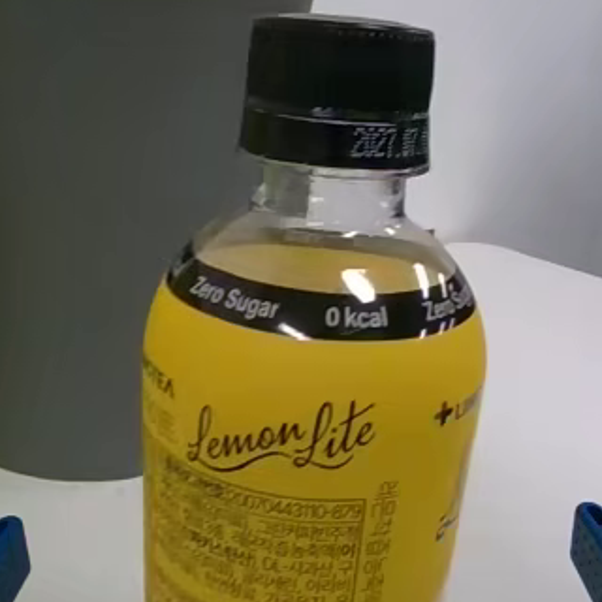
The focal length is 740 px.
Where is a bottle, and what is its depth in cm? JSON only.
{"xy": [313, 399], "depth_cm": 11.0}
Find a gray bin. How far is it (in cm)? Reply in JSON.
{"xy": [46, 140], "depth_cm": 27.9}
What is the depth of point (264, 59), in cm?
11.4
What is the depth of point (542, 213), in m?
0.90
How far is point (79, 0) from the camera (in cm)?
25.6
